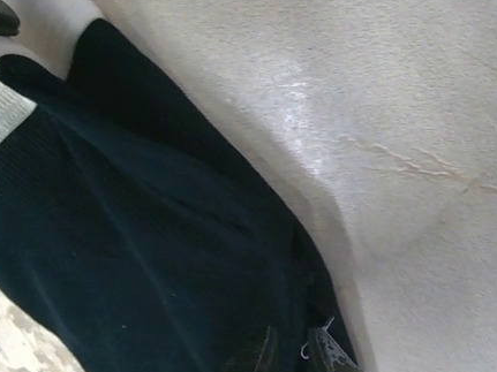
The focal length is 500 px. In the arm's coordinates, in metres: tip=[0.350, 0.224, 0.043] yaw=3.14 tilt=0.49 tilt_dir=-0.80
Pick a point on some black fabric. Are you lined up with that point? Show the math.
Black fabric: at (123, 225)
Where the gripper would land: (319, 285)
Error right in the image ≈ -0.073 m
Error up in the image ≈ 0.014 m
Image right, in the arm's axes = (cos(yaw), sin(yaw)) = (cos(3.14), sin(3.14)) = (-1.000, 0.002)
Image up, in the arm's axes = (-sin(yaw), cos(yaw)) = (-0.002, -1.000)
Move = error right × image right + error up × image up = -0.073 × (-1.000, 0.002) + 0.014 × (-0.002, -1.000) = (0.073, -0.014) m
Target = tip + move = (0.350, 0.224) + (0.073, -0.014) = (0.423, 0.210) m
Length of the move = √(0.073² + (-0.014)²) = 0.074 m
Lined up (within 0.02 m)? 0.074 ≥ 0.02, so no
